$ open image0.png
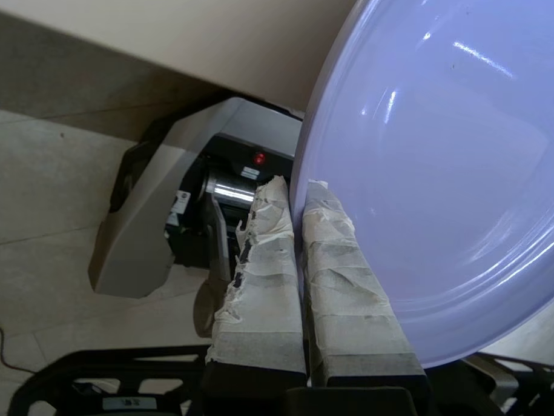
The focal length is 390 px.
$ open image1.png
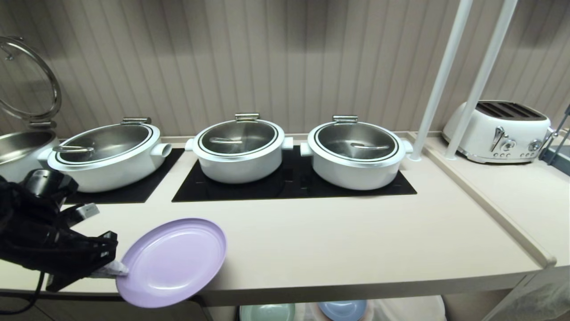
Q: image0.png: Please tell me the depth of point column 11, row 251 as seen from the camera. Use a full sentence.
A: Point column 11, row 251 sits 1063 mm from the camera.
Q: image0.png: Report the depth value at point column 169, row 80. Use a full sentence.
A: The scene depth at point column 169, row 80 is 1009 mm.
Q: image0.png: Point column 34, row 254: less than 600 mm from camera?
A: No
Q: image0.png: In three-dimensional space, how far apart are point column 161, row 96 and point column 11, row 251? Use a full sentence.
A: The 3D distance between point column 161, row 96 and point column 11, row 251 comes to 607 mm.
